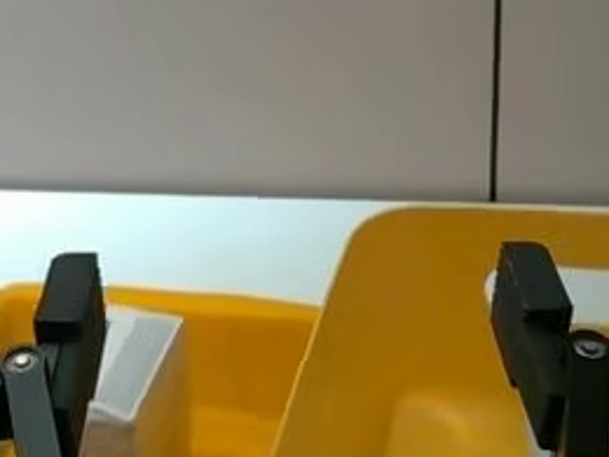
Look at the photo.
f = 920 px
Can you tell me whether the point at [575, 392] or the point at [146, 413] is closer to the camera?
Answer: The point at [575, 392].
How far away does the point at [298, 116] sit from the point where this was shot, in centimeters?
Answer: 61.0 centimeters.
So is the point at [176, 233] further from the camera than 40 centimeters, would you say? Write 1 for yes and 0 for no.
Answer: 1
distance camera the point at [343, 303]
Give it in centimeters.
Answer: 40.1 centimeters.
Quick one: depth of the point at [603, 406], in centimeters?
Answer: 15.0 centimeters.
